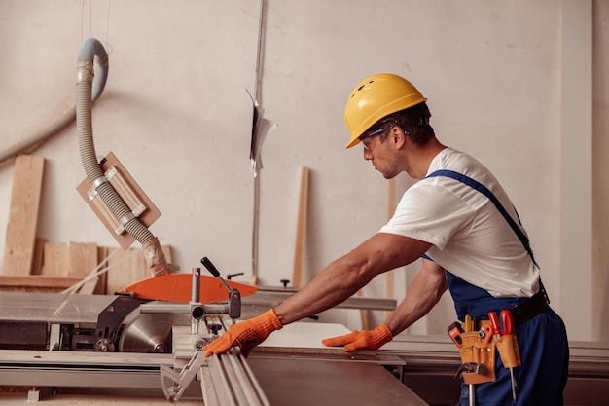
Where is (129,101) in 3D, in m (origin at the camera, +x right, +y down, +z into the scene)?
(-1.10, -0.64, 4.21)

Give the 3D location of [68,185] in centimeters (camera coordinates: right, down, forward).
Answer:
(-146, -11, 414)

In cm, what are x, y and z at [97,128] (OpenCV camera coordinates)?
(-129, -47, 417)

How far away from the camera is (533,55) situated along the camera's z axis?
465 centimetres

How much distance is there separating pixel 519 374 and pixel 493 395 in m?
0.09

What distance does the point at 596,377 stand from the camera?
2346 millimetres

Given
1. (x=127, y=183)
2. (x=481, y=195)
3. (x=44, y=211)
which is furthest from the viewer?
(x=44, y=211)

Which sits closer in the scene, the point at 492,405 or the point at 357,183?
the point at 492,405

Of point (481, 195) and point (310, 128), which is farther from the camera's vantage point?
point (310, 128)

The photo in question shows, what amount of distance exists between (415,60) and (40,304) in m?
2.87

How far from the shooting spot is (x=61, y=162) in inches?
163

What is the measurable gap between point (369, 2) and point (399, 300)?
6.55ft

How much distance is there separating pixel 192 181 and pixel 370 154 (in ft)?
8.01

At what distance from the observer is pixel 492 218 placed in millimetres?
1707

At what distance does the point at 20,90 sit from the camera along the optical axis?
4.14 meters

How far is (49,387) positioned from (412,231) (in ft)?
5.41

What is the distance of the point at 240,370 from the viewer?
1575mm

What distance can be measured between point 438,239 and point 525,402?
499mm

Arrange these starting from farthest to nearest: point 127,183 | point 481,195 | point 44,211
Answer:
point 44,211
point 127,183
point 481,195

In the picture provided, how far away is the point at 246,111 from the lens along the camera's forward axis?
4.32 metres

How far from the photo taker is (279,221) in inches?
170

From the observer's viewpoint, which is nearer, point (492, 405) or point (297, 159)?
point (492, 405)

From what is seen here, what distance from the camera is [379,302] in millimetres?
3551
